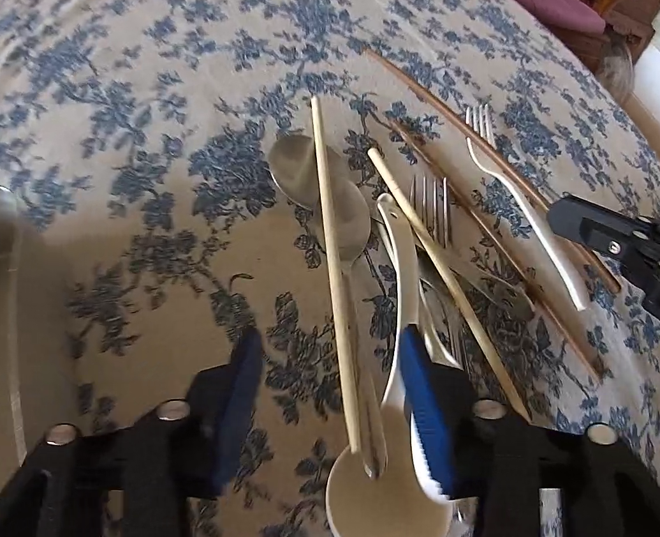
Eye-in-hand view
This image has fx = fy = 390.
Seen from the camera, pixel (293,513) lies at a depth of 14.0 centimeters.
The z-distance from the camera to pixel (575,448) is 6.5 centimeters.
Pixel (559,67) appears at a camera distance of 34.0 centimeters.
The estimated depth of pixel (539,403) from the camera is 17.4 centimeters.
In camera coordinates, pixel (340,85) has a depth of 25.4 centimeters.
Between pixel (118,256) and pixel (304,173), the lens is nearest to pixel (118,256).
